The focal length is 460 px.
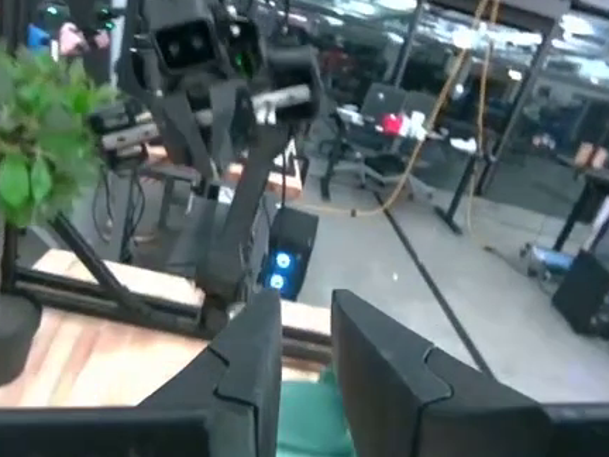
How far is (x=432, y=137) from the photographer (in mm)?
4658

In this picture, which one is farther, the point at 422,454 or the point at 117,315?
the point at 117,315

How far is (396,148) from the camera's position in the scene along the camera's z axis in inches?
178.94

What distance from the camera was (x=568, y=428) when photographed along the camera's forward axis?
39mm

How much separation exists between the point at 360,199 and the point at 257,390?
4.77 meters

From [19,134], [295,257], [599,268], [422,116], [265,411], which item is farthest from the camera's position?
[422,116]

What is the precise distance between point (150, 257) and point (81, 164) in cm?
207.9

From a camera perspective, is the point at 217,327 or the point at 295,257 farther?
the point at 295,257

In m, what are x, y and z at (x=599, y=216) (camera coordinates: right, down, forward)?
(2.472, -0.100, 4.015)

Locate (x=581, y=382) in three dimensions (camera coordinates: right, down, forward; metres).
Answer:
(1.566, 0.876, 2.704)

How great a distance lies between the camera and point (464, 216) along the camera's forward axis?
5.06 meters

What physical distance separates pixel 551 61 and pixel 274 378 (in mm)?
5685

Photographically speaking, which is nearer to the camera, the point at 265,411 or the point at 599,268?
the point at 265,411

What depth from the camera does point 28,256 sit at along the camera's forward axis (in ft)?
2.61

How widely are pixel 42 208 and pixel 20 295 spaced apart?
253 millimetres

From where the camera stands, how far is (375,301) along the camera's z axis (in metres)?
2.93

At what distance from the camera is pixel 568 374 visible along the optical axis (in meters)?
2.75

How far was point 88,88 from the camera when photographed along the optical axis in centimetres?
46.3

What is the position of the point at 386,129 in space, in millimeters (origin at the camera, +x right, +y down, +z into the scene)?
(768, -937, 4398)

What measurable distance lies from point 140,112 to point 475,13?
5.19 meters

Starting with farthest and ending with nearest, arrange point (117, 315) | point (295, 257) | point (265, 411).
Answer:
point (295, 257) → point (117, 315) → point (265, 411)

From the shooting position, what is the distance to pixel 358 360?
0.09m

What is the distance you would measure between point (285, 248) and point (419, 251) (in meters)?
2.04
